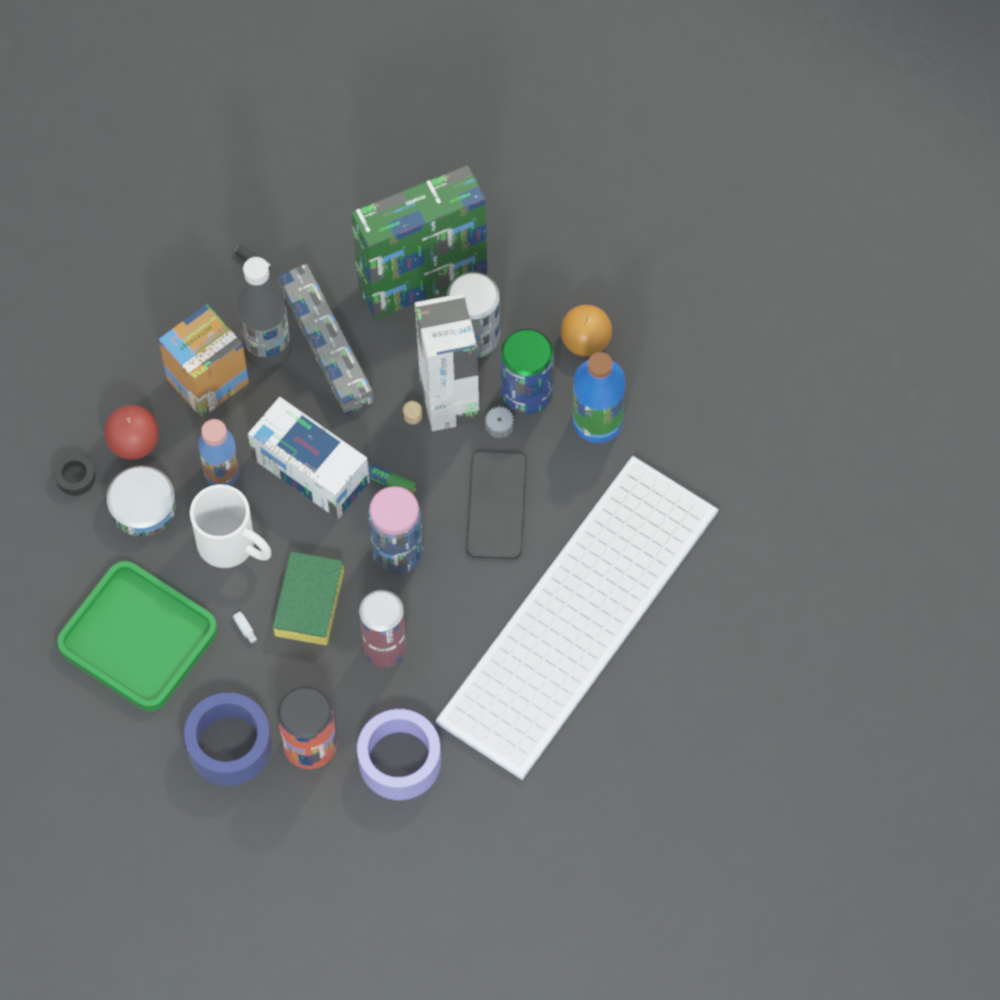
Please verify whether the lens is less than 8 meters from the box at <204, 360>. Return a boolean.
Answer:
True
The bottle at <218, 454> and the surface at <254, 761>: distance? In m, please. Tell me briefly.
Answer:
About 0.39 meters.
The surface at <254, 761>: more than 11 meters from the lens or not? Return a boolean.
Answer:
False
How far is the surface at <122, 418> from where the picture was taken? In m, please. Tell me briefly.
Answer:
Close to 4.71 meters.
